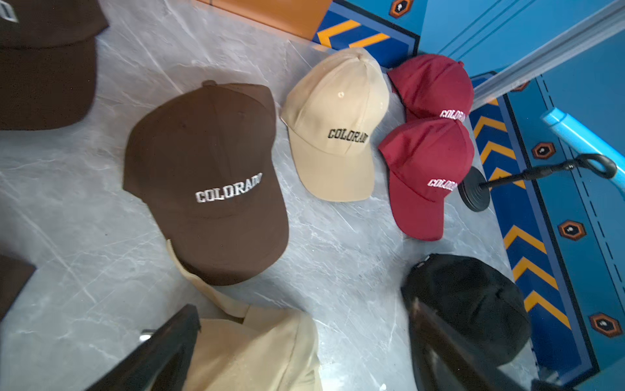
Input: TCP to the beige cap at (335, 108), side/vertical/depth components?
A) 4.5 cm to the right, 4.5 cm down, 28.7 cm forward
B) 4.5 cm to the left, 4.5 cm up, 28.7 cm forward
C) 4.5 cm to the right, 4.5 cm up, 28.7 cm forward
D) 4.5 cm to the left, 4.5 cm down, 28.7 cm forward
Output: C
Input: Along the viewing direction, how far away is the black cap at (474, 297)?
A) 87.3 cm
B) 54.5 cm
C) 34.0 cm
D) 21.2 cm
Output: C
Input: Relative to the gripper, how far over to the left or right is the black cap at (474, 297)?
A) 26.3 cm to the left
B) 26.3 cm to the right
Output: B
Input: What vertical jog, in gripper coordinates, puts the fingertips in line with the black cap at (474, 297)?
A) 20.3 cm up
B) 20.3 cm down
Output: B
